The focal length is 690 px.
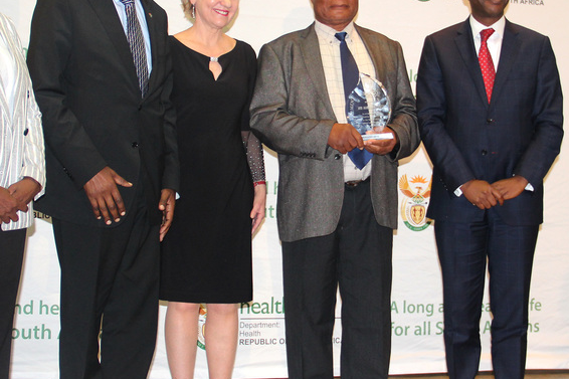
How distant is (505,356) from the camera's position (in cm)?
304

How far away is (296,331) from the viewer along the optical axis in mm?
2961

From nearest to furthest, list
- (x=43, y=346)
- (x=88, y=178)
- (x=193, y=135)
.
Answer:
(x=88, y=178), (x=193, y=135), (x=43, y=346)

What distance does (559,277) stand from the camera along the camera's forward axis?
175 inches

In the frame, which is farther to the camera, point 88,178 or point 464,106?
point 464,106

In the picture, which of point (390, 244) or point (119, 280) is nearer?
point (119, 280)

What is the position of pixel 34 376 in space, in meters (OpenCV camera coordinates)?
(-1.35, 1.01, 3.68)

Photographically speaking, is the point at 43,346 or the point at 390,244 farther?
the point at 43,346

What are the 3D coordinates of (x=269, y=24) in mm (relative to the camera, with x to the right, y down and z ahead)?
(-86, -972, 4007)

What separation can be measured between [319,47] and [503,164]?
37.1 inches

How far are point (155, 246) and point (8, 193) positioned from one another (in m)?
0.62

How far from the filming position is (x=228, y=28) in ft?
12.8

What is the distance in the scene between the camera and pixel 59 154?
2337 millimetres

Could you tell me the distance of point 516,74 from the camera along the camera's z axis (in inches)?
119

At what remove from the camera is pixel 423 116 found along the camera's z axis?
3088 mm

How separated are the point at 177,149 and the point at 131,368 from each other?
87cm

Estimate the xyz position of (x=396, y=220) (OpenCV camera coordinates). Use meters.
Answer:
(0.48, 0.13, 3.00)

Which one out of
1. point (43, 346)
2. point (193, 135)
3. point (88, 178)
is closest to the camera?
point (88, 178)

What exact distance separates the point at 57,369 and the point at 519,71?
9.17 ft

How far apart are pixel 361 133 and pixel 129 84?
0.98m

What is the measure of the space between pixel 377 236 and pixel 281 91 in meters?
0.74

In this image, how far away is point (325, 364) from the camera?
2.97 m

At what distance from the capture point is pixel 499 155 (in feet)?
9.85
